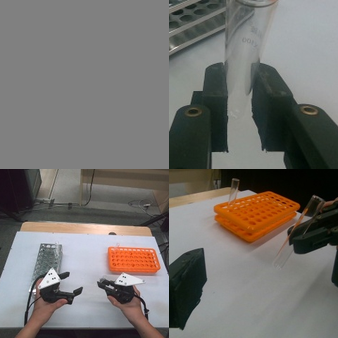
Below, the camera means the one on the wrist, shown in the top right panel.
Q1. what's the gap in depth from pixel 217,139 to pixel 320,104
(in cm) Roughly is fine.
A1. About 15 cm.

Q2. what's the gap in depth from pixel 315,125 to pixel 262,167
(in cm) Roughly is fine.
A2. About 11 cm.

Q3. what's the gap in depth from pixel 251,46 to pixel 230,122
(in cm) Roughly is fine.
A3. About 13 cm.

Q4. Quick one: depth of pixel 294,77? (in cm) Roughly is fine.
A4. About 26 cm.

